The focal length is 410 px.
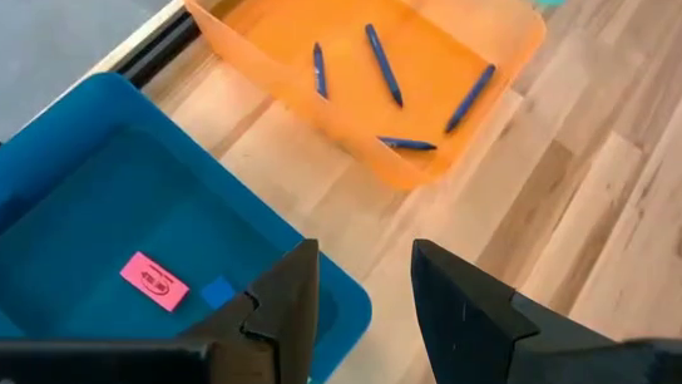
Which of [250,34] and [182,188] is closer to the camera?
[182,188]

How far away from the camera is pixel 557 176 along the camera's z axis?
0.379 metres

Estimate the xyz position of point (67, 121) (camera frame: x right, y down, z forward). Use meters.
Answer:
(-0.194, -0.050, 0.281)

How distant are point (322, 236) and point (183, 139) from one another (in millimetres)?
131

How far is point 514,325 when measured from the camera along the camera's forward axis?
0.064 metres

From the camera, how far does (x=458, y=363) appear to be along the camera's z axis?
7.8 centimetres

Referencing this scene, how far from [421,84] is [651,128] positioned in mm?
239

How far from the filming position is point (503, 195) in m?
0.366

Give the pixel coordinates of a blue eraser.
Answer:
[220, 293]

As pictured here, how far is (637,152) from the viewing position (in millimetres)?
398

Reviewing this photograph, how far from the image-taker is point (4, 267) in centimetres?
29.6

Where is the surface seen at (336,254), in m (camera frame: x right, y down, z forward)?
(-0.004, 0.051, 0.332)

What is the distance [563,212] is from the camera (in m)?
0.369

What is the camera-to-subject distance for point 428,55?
0.397m

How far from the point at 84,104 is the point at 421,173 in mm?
249

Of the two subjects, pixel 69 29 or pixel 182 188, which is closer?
pixel 182 188

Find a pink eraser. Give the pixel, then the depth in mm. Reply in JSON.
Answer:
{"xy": [154, 281], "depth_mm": 298}

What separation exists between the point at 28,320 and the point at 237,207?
16.9cm

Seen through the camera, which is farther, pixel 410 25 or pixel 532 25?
pixel 410 25
